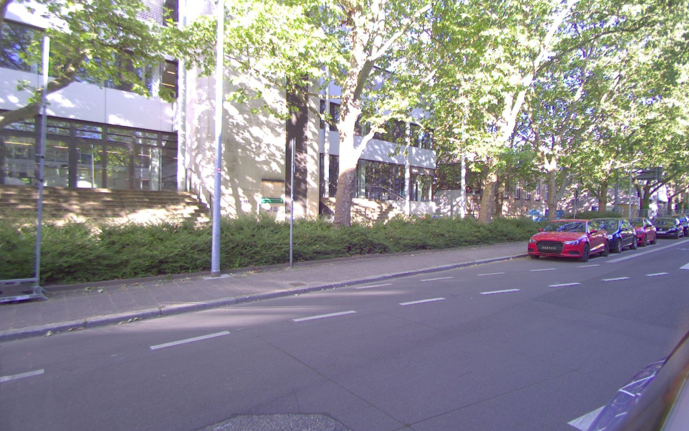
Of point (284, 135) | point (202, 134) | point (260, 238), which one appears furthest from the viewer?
point (284, 135)

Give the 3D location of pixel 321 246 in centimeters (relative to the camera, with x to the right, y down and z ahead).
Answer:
(-67, 85, 1016)

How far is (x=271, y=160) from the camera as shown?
17953 mm

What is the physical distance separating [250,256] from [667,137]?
33.5 m

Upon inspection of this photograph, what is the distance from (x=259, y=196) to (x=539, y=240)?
39.8 feet

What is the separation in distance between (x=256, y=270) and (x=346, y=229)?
137 inches

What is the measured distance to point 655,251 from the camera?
15021mm

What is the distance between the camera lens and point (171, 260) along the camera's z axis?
25.3 ft

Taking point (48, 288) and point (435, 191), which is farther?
point (435, 191)

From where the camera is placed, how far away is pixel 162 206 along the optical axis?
14280 millimetres

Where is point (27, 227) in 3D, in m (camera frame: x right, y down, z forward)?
(-6.60, 0.23, 7.45)

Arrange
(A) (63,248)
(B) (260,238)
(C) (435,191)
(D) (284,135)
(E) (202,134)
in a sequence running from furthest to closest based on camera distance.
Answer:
(C) (435,191)
(D) (284,135)
(E) (202,134)
(B) (260,238)
(A) (63,248)

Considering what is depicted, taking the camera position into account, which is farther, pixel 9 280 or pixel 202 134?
pixel 202 134

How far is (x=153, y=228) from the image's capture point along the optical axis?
8493mm

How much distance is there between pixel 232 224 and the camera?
10.0 m

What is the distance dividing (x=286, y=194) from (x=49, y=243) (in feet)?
39.9

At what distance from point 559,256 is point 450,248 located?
3733 mm

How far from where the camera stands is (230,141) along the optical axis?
54.4 feet

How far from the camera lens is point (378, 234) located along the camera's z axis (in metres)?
12.1

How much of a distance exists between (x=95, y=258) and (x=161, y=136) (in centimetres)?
1908

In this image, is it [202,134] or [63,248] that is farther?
[202,134]

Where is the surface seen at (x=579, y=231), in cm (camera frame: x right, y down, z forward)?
(800, 53, 1241)

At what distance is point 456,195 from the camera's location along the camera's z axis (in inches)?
1705
